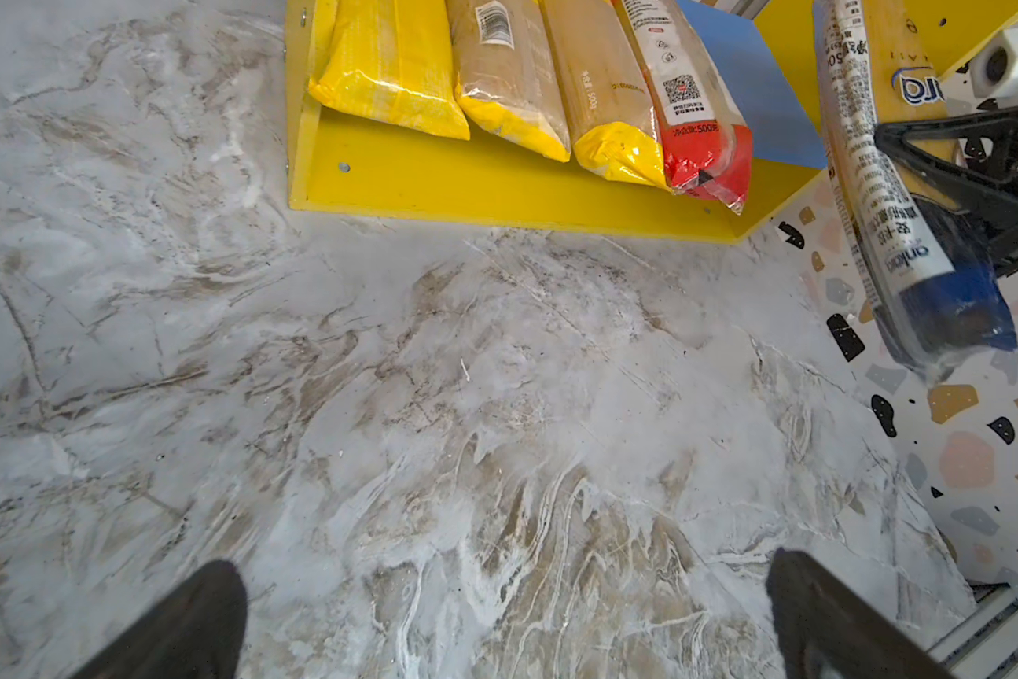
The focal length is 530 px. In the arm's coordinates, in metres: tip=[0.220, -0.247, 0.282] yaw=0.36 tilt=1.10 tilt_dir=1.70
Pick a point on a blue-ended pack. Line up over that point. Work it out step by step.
Blue-ended pack: pixel (860, 62)
Spot straight below the gripper: (305, 646)
Error right in the image ≈ 0.233 m
Error up in the image ≈ 0.276 m
Image right, in the arm's axes = (cos(yaw), sin(yaw)) = (cos(0.36), sin(0.36)) = (0.936, 0.352)
Image up, in the arm's axes = (-sin(yaw), cos(yaw)) = (-0.352, 0.936)
Move = error right × image right + error up × image up = 0.233 × (0.936, 0.352) + 0.276 × (-0.352, 0.936) = (0.121, 0.340) m
Goal = tip + move = (0.220, -0.247) + (0.121, 0.340) = (0.341, 0.093) m
Distance to move = √(0.121² + 0.340²) = 0.361 m
Lined up before the move (within 0.02 m)? 0.361 ≥ 0.02, so no
